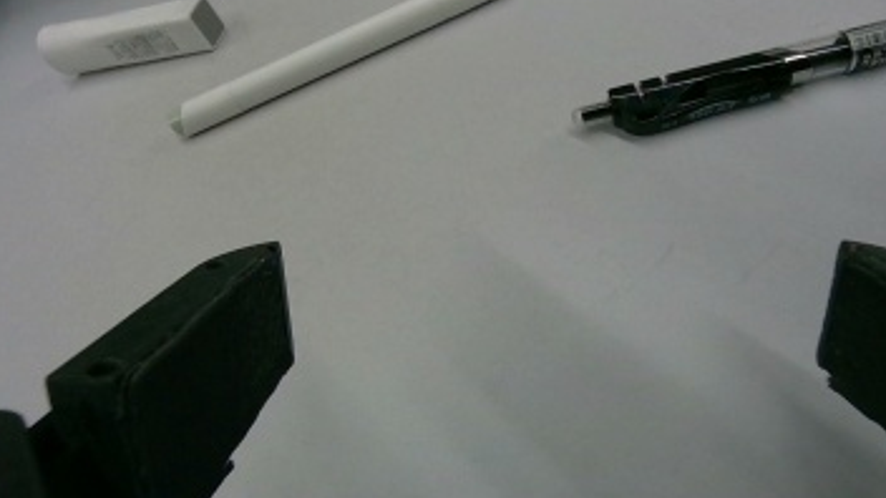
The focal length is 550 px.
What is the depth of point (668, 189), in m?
0.148
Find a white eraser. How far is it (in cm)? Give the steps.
Location: (172, 28)
Opposite edges: (42, 53), (220, 20)
Apparent size = √((220 − 42)² + (53 − 20)²) = 181 px
Actual size ≈ 8.9 cm
Distance = focal length × actual size ÷ apparent size = 550 × 8.9 ÷ 181 = 27.0 cm
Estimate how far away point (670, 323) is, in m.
0.126
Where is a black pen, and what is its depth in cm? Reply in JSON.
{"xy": [658, 104], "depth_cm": 15.7}
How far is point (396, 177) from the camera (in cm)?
17.7
